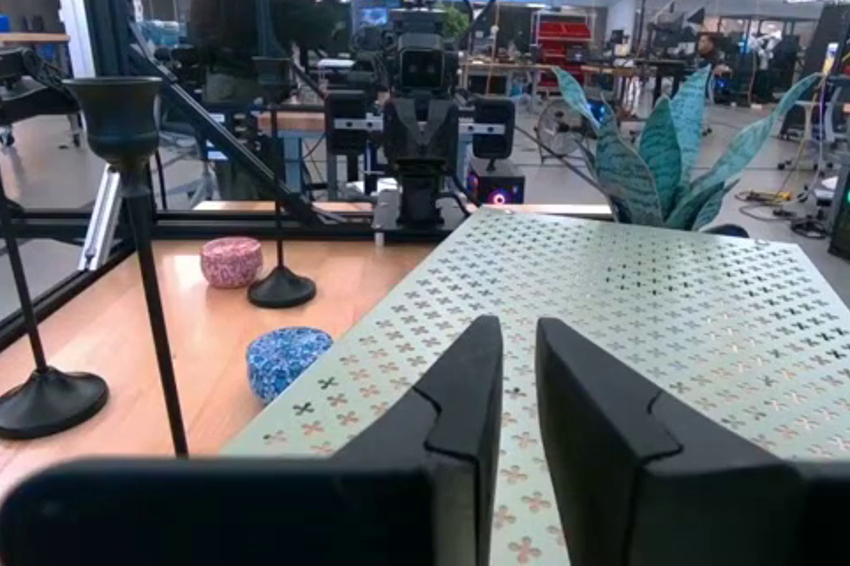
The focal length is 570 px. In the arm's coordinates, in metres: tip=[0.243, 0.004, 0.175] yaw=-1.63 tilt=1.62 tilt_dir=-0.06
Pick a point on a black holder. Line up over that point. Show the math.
Black holder: at (55, 401)
Going straight down, the gripper lands: below the image
Gap right in the image: about -0.286 m
Gap up in the image: about 0.235 m
Image right, in the arm's axes = (cos(yaw), sin(yaw)) = (cos(-1.63), sin(-1.63)) = (-0.059, -0.998)
Image up, in the arm's axes = (-sin(yaw), cos(yaw)) = (0.998, -0.059)
Move = gap right * image right + gap up * image up = -0.286 * (-0.059, -0.998) + 0.235 * (0.998, -0.059) = (0.251, 0.272) m
New position = tip + move = (0.243, 0.004) + (0.251, 0.272) = (0.494, 0.276) m
Length of the move = sqrt(0.251^2 + 0.272^2) = 0.370 m
Lined up already (within 0.02 m)? 0.370 >= 0.02, so no
